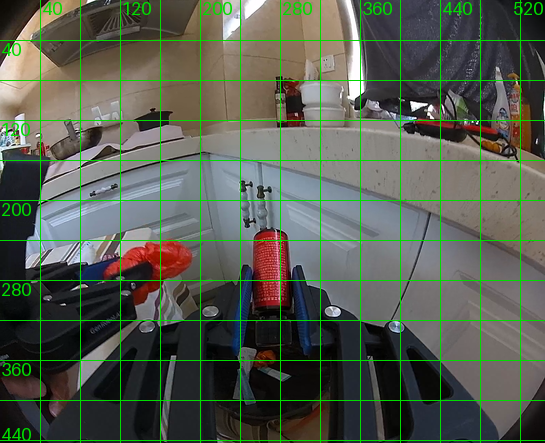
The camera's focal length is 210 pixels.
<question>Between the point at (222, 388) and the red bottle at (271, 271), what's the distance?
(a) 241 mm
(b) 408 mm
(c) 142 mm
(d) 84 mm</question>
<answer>(b) 408 mm</answer>
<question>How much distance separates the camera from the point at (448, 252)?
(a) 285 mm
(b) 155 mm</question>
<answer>(b) 155 mm</answer>
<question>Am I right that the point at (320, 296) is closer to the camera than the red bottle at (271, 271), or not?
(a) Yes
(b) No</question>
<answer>(a) Yes</answer>
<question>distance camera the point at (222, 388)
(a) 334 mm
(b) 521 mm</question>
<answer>(a) 334 mm</answer>
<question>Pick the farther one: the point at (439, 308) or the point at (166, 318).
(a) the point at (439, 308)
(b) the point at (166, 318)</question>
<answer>(b) the point at (166, 318)</answer>
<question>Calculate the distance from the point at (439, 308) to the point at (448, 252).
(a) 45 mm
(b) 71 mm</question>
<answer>(b) 71 mm</answer>
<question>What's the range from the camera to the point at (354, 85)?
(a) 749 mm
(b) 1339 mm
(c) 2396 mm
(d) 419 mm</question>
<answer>(a) 749 mm</answer>
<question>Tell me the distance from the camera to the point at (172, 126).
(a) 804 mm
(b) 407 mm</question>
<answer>(a) 804 mm</answer>
